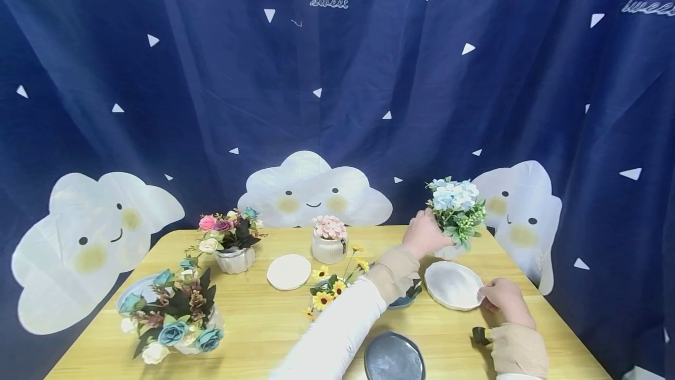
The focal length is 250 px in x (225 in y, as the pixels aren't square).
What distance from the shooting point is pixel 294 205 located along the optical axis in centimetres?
73.5

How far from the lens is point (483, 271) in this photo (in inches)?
24.54

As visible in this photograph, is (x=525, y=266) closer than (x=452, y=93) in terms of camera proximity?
No

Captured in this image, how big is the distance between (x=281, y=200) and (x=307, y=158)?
0.167 metres

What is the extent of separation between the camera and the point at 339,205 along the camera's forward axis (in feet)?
2.460

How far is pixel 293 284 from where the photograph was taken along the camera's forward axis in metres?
0.594

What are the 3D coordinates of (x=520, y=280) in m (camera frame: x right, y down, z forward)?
(0.440, 0.246, 0.602)

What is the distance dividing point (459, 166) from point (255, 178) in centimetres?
56.2

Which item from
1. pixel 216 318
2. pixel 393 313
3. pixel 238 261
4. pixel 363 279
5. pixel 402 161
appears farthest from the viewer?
pixel 402 161

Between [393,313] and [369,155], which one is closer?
[393,313]

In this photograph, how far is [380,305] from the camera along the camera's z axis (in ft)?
1.280

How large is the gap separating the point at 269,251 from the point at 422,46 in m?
0.670

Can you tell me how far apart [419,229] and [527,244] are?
1.259ft

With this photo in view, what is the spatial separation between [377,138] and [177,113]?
0.469 meters

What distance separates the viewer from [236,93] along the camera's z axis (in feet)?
1.775

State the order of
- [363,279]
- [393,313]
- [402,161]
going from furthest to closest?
[402,161] > [393,313] > [363,279]

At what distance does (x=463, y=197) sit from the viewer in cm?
46.3

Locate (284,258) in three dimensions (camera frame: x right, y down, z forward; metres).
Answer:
(-0.142, 0.196, 0.632)

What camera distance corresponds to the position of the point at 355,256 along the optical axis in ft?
1.749

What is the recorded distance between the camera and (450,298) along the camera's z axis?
575 mm

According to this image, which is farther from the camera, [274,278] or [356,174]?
[356,174]

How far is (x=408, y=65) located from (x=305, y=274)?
58.3cm

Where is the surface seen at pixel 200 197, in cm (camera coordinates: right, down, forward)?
(-40.8, 2.7, 72.1)
